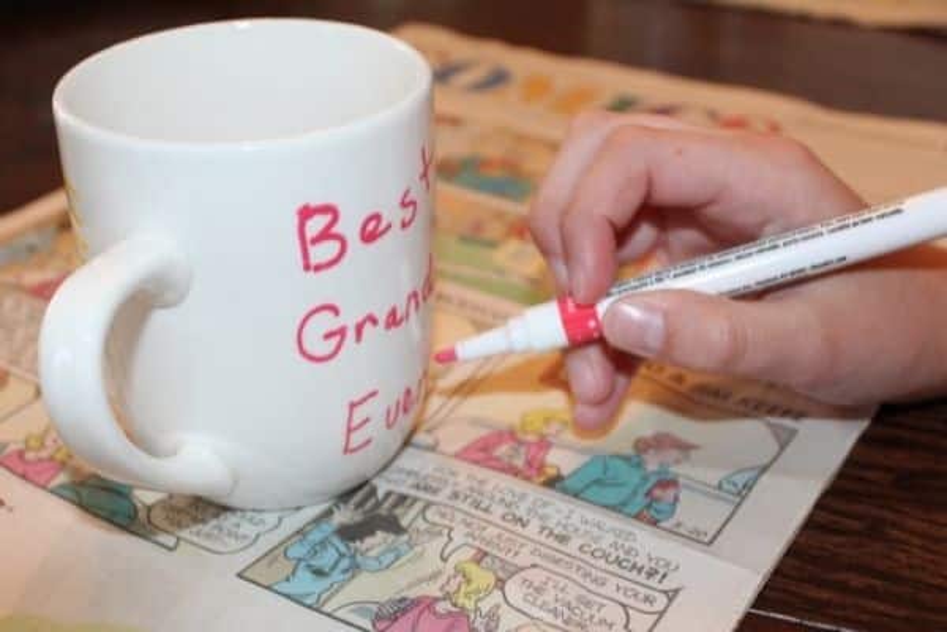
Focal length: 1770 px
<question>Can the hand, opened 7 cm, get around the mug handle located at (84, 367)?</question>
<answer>Yes.</answer>
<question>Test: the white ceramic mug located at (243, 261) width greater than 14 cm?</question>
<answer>No.</answer>
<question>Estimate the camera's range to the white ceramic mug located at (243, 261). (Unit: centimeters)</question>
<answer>It's 38.5 cm away.</answer>
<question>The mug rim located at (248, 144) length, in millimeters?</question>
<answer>About 85 mm.</answer>
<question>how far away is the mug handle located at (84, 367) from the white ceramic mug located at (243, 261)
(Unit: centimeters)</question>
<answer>My estimate is 4.2 cm.</answer>
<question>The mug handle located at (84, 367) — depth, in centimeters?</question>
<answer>Looks like 36.7 cm.</answer>
